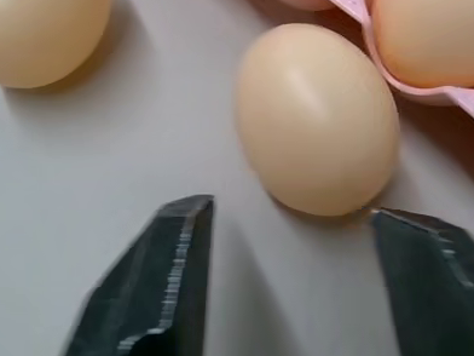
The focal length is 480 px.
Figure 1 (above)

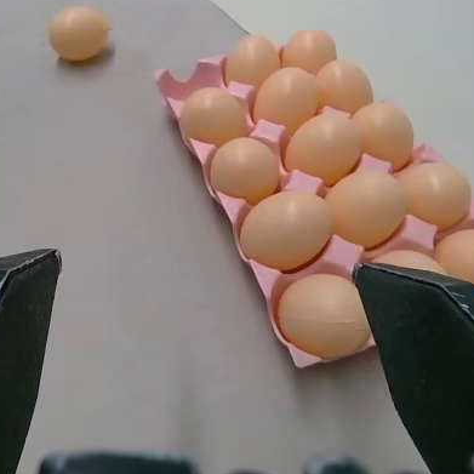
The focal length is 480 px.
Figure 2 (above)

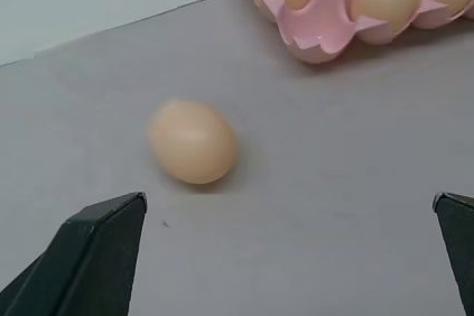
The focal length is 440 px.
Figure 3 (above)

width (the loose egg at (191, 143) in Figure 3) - 5 centimetres
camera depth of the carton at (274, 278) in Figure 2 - 23 centimetres
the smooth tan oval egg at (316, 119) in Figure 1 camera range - 10 centimetres
